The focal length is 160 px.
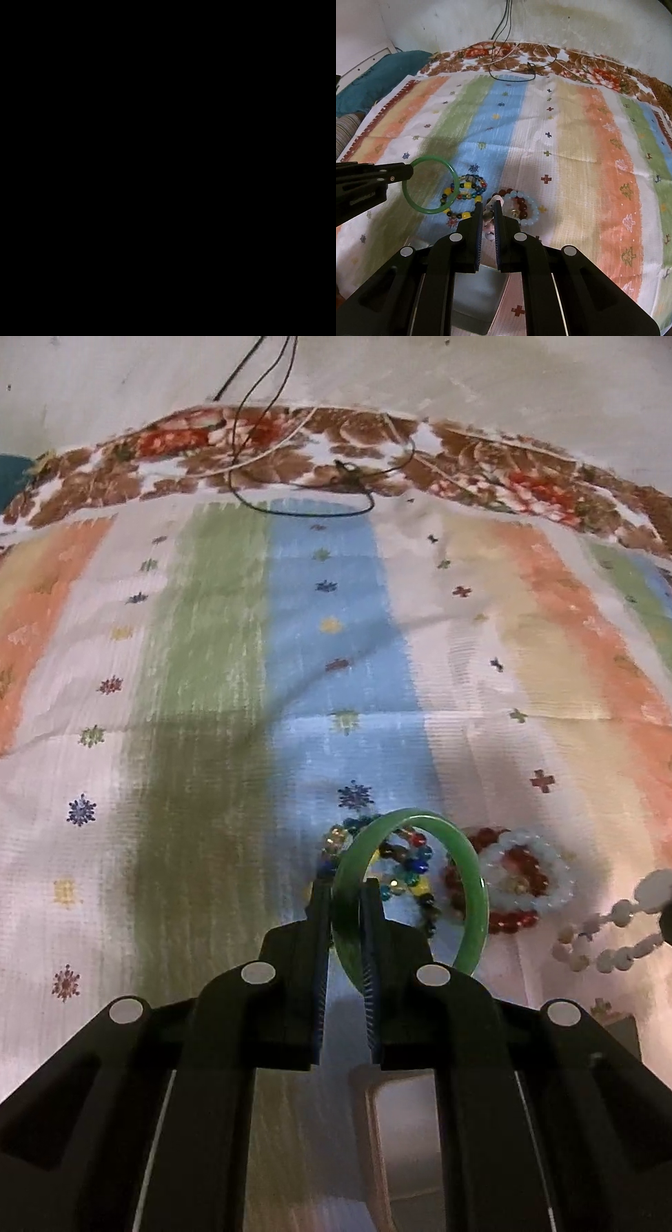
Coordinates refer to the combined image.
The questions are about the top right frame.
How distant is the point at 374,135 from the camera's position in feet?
1.334

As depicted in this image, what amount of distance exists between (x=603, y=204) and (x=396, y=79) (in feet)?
3.145

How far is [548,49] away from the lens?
0.622 meters

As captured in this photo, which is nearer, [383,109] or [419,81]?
[383,109]

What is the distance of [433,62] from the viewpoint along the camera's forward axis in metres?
0.706

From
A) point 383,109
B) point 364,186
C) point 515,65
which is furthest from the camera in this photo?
point 515,65

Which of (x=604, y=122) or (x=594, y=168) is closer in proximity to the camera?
(x=594, y=168)

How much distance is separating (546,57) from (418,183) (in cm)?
77.0

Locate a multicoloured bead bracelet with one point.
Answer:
(465, 196)

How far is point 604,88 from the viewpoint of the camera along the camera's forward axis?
1.661ft

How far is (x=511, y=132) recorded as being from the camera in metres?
0.362

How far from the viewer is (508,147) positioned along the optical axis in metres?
0.337

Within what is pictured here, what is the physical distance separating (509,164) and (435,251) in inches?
10.12

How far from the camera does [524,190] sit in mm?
278

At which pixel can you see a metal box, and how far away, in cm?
(478,297), 17.2 cm

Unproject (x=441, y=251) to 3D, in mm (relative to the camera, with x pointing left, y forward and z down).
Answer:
(29, 64, 40)

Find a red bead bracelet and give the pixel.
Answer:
(517,204)

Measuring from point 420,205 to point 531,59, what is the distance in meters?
0.759

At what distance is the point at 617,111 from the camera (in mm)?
421

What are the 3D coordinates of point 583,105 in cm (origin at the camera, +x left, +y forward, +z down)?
(-25.9, 43.4, -19.9)
